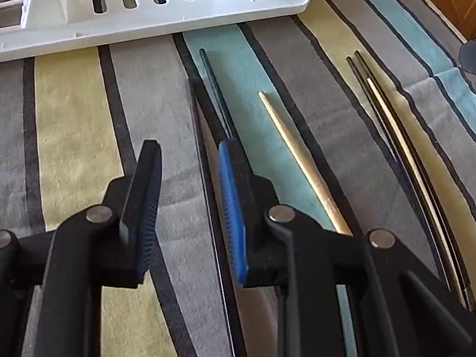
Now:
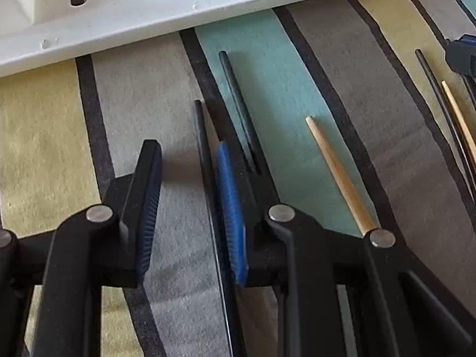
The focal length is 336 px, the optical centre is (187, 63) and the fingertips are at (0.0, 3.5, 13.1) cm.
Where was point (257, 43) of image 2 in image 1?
[227, 46]
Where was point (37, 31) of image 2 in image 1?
[70, 27]
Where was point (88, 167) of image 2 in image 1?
[107, 116]
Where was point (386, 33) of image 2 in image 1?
[323, 45]
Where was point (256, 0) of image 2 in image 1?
[227, 16]
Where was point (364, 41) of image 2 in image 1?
[305, 50]
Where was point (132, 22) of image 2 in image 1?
[140, 25]
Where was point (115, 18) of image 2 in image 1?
[128, 23]
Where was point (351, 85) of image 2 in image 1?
[292, 77]
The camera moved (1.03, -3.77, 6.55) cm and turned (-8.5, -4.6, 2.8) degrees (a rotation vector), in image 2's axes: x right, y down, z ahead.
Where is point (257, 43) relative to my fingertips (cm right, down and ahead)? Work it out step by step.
Same point in image 1: (227, 46)
Lens distortion: small
Without the rotation = (227, 46) rotated by (8.5, 4.6, -2.8) degrees = (254, -8)
Disparity in y = -8 − 43 = -51 px
Pixels from centre = -8 − 63 = -71 px
Depth = (focal length × move down − pixels from centre × move ahead) ÷ disparity = (336 × (-3.77) − (-71) × 6.55) ÷ (-51) = (-1266.72 − (-465.05)) ÷ (-51) = -801.67 ÷ (-51) = 15.7 cm
Right of the camera = (x − centre x) × depth ÷ focal length = (257 − 187) × 15.7 ÷ 336 = 3.3 cm
Down from the camera = (y − centre y) × depth ÷ focal length = (43 − 63) × 15.7 ÷ 336 = -0.9 cm
From the fingertips = (right, down, depth) − fingertips = (3.3, -0.9, 15.7) − (0.0, 3.5, 13.1) = (3.3, -4.4, 2.6) cm
Would the fingertips close on that exact spot? no
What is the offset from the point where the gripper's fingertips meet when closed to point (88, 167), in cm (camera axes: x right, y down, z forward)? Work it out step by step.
Same point in image 1: (107, 116)
Lens distortion: small
Without the rotation = (107, 116) rotated by (8.5, 4.6, -2.8) degrees = (137, 68)
Disparity in y = 68 − 167 = -99 px
Pixels from centre = 68 − 63 = 5 px
Depth = (focal length × move down − pixels from centre × move ahead) ÷ disparity = (336 × (-3.77) − 5 × 6.55) ÷ (-99) = (-1266.72 − 32.75) ÷ (-99) = -1299.47 ÷ (-99) = 13.1 cm
Right of the camera ≈ -4.1 cm
Down from the camera ≈ 4.4 cm
From the fingertips = (right, down, depth) − fingertips = (-4.1, 4.4, 13.1) − (0.0, 3.5, 13.1) = (-4.1, 0.9, 0.0) cm
Would the fingertips close on that exact spot? maybe
